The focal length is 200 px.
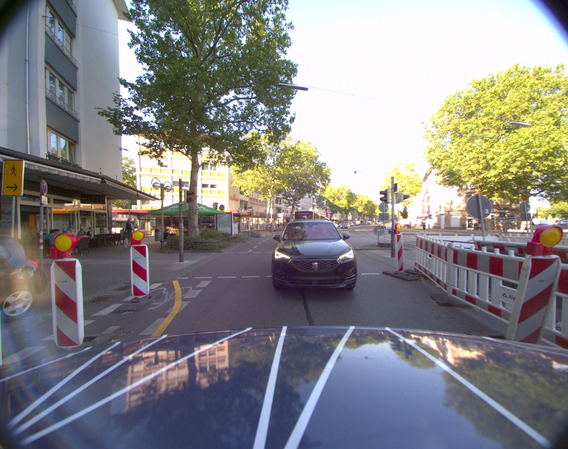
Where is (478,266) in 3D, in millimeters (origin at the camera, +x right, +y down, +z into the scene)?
(2934, 607, 3025)

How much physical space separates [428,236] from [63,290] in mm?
27708

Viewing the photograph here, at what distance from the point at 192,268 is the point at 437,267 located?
751 cm

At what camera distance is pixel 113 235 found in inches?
572

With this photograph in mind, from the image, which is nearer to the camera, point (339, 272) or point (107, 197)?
point (339, 272)

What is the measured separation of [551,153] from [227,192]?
3921cm

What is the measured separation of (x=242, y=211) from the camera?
97.4ft

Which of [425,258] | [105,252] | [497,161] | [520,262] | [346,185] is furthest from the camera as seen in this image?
[346,185]

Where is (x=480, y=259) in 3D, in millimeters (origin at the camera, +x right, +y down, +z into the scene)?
(2973, 497, 3034)

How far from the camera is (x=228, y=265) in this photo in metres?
8.03

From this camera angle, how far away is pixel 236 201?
35.4 metres

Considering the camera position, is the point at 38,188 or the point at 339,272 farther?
the point at 38,188

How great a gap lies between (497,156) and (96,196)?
128 ft

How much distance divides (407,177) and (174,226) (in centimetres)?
5376

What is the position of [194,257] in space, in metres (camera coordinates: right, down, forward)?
(-4.49, 1.52, 9.87)

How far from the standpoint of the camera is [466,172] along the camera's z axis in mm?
28069

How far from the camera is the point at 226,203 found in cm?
3268

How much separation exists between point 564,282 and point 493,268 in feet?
3.38

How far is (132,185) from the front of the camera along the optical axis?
4534cm

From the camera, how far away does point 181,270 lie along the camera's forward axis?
7236mm

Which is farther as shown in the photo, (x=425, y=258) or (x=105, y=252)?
(x=105, y=252)

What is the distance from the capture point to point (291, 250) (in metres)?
4.51

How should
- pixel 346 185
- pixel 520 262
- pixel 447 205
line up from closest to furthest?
1. pixel 520 262
2. pixel 447 205
3. pixel 346 185
